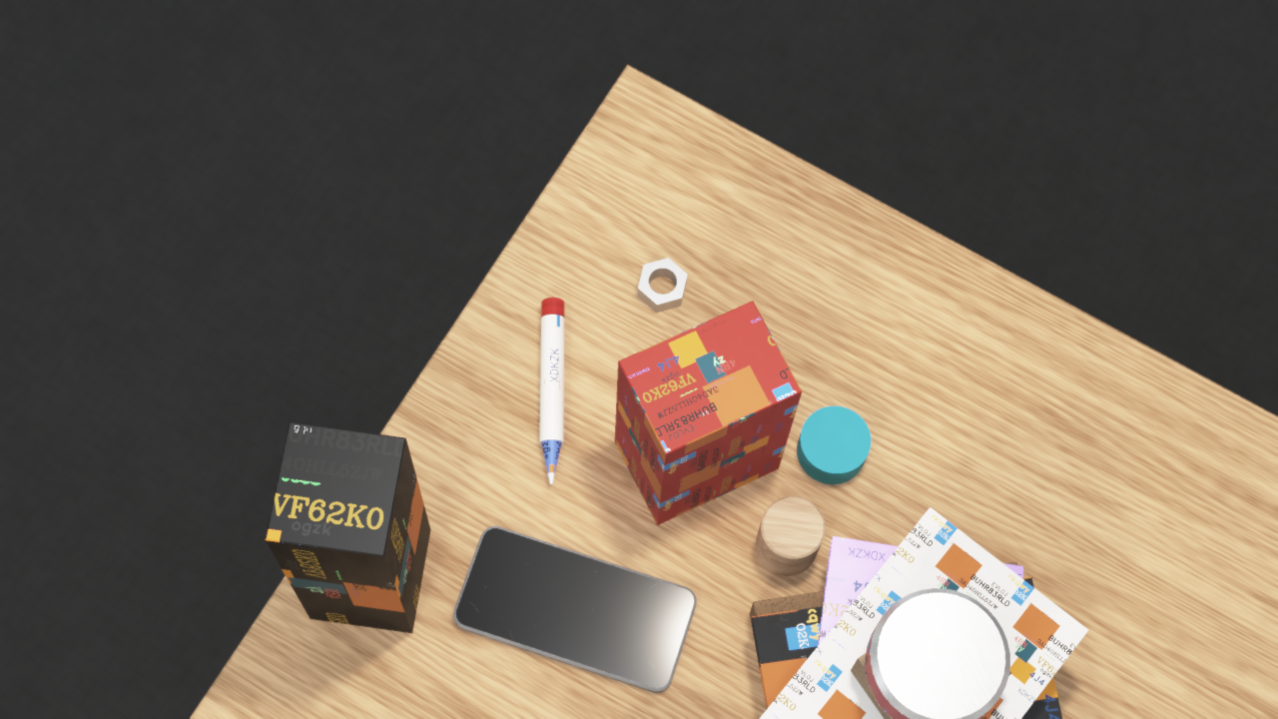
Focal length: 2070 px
Could you check if the can at pixel (938, 657) is closer to the camera than 2 ft?
a. No
b. Yes
=> a. No
I'm wondering how far the can at pixel (938, 657) is from the cylinder at pixel (790, 535).
a. 0.8 ft
b. 0.5 ft
=> b. 0.5 ft
What's the camera's distance to the cylinder at pixel (790, 535)?
a. 4.5 ft
b. 9.2 ft
c. 18.5 ft
=> a. 4.5 ft
Depth of the spot at pixel (851, 622) from the viewer?
a. 2.2 ft
b. 4.4 ft
=> b. 4.4 ft
